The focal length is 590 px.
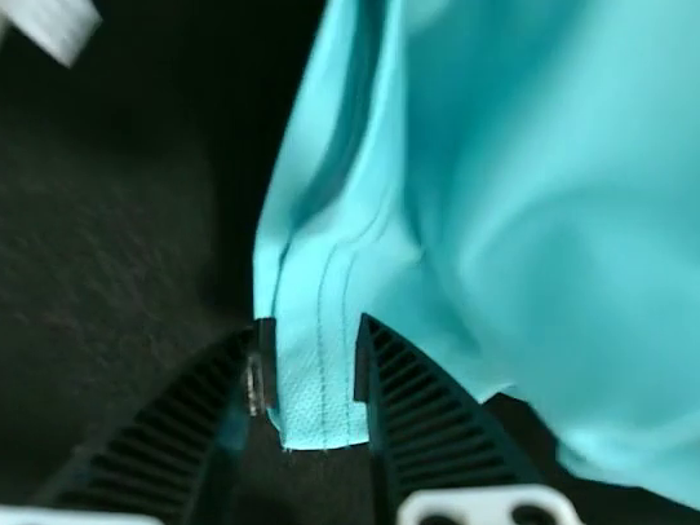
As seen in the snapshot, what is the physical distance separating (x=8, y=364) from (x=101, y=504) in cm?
11.4

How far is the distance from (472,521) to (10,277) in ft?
0.46

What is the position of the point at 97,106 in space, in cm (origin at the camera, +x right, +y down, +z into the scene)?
(-6.1, -3.8, 14.0)

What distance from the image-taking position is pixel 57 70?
0.445 feet

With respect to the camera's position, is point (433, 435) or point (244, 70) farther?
point (244, 70)

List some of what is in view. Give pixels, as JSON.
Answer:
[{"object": "tag", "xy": [48, 4]}, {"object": "teal shirt", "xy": [521, 214]}]

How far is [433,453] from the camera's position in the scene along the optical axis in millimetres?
92

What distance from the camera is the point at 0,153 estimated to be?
144 mm

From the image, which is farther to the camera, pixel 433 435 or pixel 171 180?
pixel 171 180

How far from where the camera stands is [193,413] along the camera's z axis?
99 mm

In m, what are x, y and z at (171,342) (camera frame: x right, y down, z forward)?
(-0.052, 0.023, 0.171)

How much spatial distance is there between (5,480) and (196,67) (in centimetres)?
15.1

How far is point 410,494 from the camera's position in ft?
0.28

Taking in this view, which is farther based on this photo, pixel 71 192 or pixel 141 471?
pixel 71 192

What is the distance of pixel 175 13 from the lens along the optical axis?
13.1cm

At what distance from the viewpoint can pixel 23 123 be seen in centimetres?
14.1

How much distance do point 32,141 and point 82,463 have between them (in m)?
0.09

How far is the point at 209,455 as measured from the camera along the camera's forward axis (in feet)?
0.30
